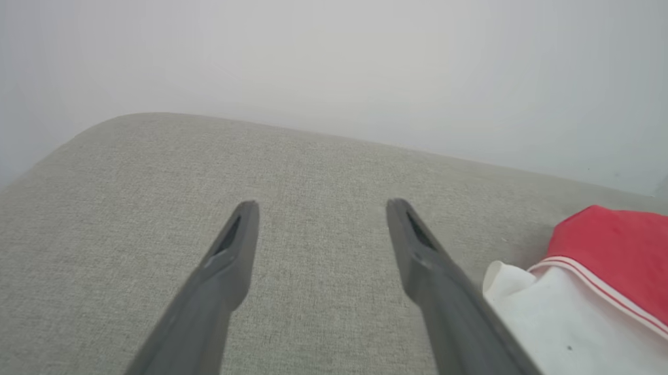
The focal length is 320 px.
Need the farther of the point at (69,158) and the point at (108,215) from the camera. the point at (69,158)
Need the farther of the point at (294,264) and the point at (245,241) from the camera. the point at (294,264)
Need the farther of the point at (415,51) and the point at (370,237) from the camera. the point at (415,51)
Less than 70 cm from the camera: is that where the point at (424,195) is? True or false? true
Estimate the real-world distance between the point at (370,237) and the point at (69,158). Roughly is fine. ~31 cm
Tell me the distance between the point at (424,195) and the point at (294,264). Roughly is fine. ~15 cm
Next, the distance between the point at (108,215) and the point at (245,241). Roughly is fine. ~23 cm
